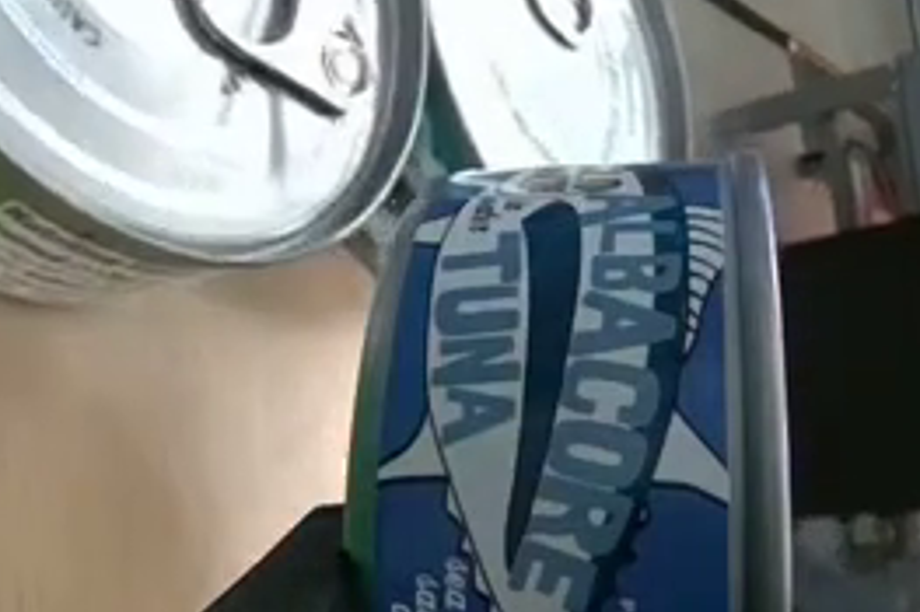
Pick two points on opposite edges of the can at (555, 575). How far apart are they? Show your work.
Physical span ≈ 3.2 cm
Edge pixels: (358, 575), (788, 575)
Span in the image = 788 − 358 = 430 px
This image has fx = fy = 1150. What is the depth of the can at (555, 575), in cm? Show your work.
Depth = focal length × physical span ÷ span in the image = 1150 × 3.2 ÷ 430 = 8.6 cm
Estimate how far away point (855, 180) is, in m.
2.963
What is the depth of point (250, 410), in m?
0.168
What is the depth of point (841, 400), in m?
2.338
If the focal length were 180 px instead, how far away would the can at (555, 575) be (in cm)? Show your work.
Depth = focal length × physical span ÷ span in the image = 180 × 3.2 ÷ 430 = 1.3 cm
